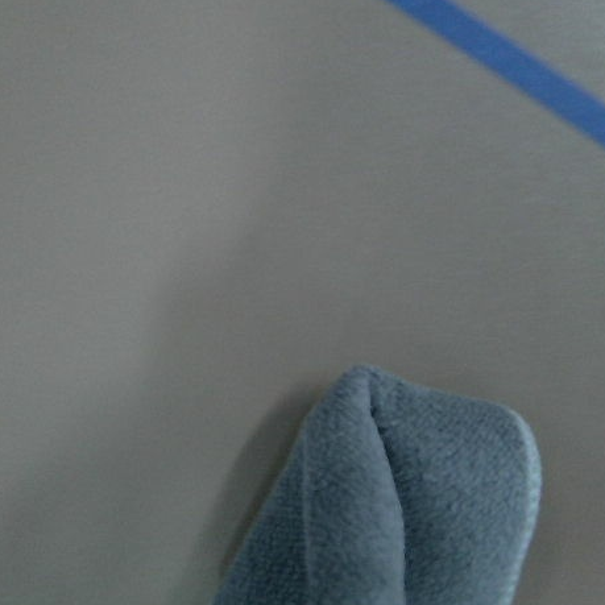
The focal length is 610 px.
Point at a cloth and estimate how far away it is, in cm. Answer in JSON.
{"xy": [397, 512], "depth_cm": 15.6}
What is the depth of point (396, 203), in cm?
18.3
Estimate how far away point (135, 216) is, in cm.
18.7
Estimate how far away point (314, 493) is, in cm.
16.0
